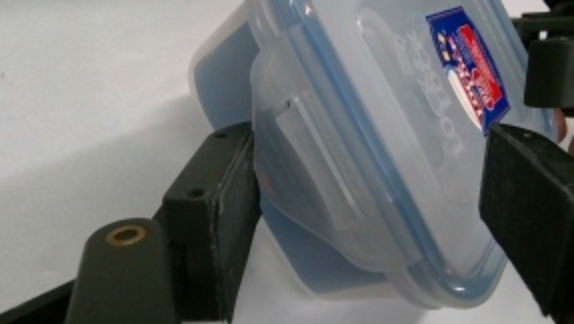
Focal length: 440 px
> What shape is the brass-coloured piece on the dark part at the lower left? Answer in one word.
Round
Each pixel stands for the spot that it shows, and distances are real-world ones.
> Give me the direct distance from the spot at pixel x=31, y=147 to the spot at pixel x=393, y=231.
8.6 cm
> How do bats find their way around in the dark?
Many bats make high-pitched calls and listen for the echoes.
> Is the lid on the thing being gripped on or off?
The lid is on.
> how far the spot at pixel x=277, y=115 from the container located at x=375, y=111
2.0 cm
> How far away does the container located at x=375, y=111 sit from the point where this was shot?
8.5 cm
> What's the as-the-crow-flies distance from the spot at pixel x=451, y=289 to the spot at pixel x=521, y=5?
38.5 cm
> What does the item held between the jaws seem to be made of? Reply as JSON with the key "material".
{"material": "plastic"}
